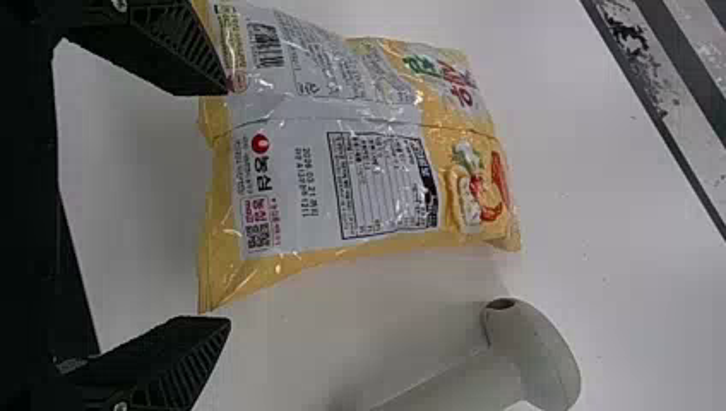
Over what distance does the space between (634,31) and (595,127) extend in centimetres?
226.9

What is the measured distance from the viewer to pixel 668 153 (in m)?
0.45

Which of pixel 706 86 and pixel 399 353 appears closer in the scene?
pixel 399 353

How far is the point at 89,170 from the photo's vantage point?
0.737ft

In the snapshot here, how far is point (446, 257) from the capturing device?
292 mm

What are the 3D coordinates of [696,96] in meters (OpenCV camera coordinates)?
(1.863, -0.611, 2.101)

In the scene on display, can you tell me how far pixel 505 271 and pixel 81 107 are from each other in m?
0.33

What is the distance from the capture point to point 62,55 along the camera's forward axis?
240mm

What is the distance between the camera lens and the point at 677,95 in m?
2.04

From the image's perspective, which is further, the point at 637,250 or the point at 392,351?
the point at 637,250

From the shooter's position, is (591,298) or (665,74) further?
(665,74)

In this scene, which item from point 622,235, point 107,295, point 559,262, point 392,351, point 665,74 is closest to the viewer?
point 107,295

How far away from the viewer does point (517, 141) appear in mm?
366

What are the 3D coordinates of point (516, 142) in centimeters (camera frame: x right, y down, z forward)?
(14.4, -6.0, 36.4)

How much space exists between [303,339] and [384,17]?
29.7 centimetres

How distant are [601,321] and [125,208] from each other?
385 millimetres

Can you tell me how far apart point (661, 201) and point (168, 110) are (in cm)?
50.1

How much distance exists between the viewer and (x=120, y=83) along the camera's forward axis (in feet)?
0.81

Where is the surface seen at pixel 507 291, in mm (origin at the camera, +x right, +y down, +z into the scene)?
(113, 72, 303)

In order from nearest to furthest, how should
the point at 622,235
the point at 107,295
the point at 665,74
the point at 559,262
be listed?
the point at 107,295, the point at 559,262, the point at 622,235, the point at 665,74

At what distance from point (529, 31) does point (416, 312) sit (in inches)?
14.14

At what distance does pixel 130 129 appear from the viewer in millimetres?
240

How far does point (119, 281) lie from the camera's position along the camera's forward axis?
0.689ft
